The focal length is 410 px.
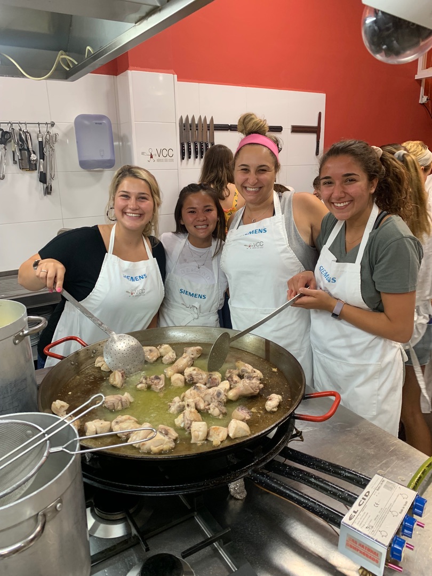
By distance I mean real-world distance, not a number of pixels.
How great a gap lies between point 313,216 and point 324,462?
1227 mm

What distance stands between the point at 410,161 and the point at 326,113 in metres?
3.03

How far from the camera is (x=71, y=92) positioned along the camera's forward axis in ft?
10.7

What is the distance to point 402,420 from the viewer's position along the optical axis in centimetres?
247

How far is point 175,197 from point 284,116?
1606 mm

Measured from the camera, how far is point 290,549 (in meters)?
0.89

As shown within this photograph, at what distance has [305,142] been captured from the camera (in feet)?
14.9

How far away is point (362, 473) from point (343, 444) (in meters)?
0.13

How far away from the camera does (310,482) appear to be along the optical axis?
2.97 feet

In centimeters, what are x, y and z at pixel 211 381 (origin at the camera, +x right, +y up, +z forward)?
(-2, -31, 137)

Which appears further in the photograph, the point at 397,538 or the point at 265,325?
the point at 265,325

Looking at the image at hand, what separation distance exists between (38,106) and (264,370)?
2.86m

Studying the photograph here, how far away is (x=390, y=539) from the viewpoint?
0.72 m

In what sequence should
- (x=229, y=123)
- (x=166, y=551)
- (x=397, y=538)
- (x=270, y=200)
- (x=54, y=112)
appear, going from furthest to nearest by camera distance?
(x=229, y=123) → (x=54, y=112) → (x=270, y=200) → (x=166, y=551) → (x=397, y=538)

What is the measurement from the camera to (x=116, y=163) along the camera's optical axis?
11.9 feet

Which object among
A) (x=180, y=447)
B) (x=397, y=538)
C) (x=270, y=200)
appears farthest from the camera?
(x=270, y=200)

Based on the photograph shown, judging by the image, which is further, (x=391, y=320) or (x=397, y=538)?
(x=391, y=320)

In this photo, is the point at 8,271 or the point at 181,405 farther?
the point at 8,271

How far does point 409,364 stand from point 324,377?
0.90 meters

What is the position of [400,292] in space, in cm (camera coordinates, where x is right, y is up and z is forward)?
(66, -1, 147)

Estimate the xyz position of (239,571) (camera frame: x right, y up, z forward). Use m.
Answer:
(0.05, -0.55, 0.79)

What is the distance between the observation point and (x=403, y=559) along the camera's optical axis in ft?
2.80

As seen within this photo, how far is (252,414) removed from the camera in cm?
122
